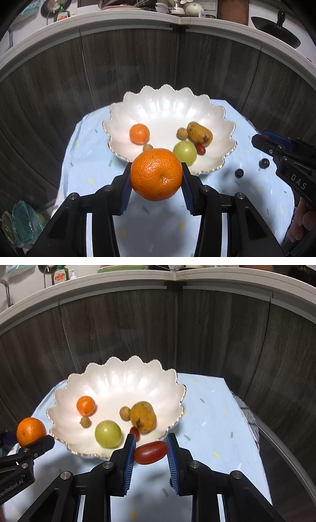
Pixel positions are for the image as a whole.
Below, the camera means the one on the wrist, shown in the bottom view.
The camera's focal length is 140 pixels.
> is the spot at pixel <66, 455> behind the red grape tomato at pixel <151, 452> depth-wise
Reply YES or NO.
YES
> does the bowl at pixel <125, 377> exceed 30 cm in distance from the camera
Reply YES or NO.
YES
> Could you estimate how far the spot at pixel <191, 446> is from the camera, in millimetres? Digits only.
243
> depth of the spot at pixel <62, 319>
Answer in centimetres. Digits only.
34.7
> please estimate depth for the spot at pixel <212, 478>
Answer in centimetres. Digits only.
5.9
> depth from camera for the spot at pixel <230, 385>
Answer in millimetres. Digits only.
420
